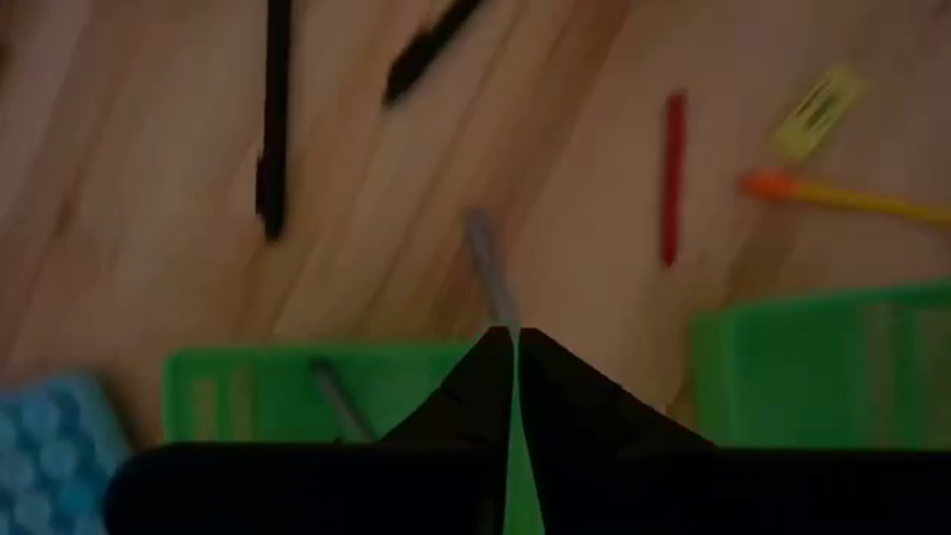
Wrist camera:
If the picture were mirrored horizontally, on which side of the yellow eraser would the red crayon show up, right or left?
right
To drop the blue calculator out of the shot soonest, which way should the camera pan, right or left?
right
Which way should a wrist camera swing, left or right, to re-center its view from the red crayon to the blue calculator?
left
If the yellow eraser must end up exactly halfway across the photo, which way does it travel, left or right?
left
If a loop walks image rows from top to bottom, which of the blue calculator or the yellow eraser does it hit last?
the blue calculator
